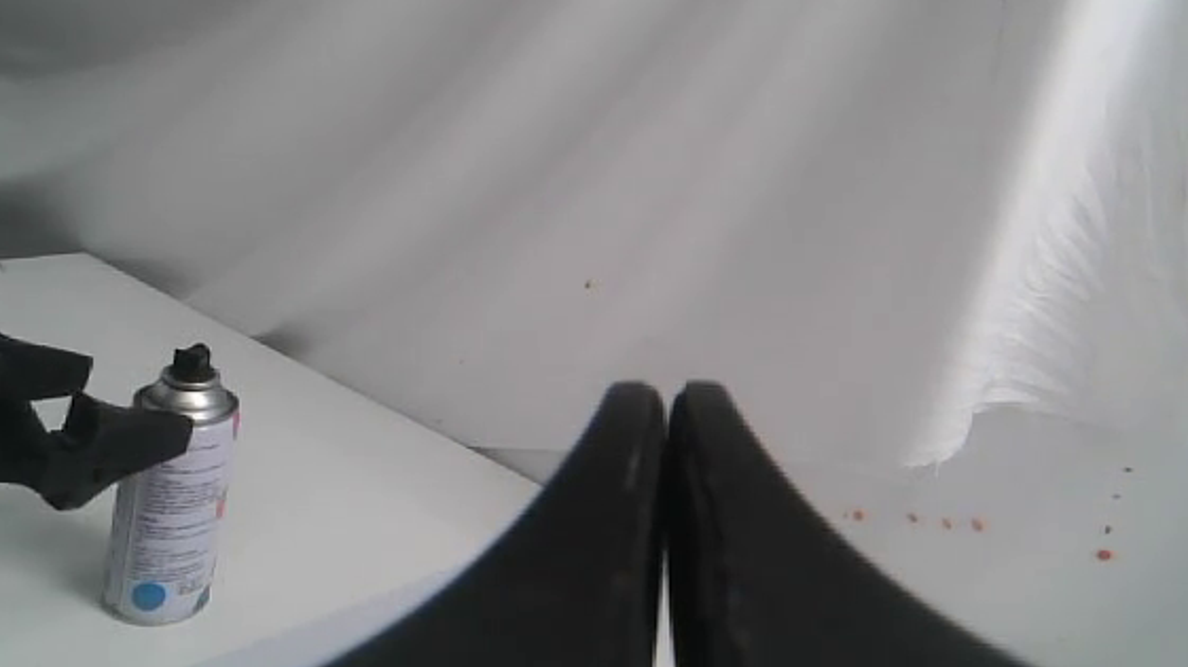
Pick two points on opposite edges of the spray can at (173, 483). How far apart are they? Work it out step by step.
Actual span ≈ 16.9 cm
Opposite edges: (150, 623), (196, 345)
Span in the image = √((196 − 150)² + (623 − 345)²) = 282 px
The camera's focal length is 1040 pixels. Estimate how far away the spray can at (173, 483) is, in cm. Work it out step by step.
Depth = focal length × actual span / span in the image = 1040 × 16.9 / 282 = 62.3 cm
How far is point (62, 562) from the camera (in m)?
0.654
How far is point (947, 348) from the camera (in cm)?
65.5
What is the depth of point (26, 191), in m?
1.204
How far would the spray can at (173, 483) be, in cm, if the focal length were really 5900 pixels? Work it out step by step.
Depth = focal length × actual span / span in the image = 5900 × 16.9 / 282 = 353.6 cm
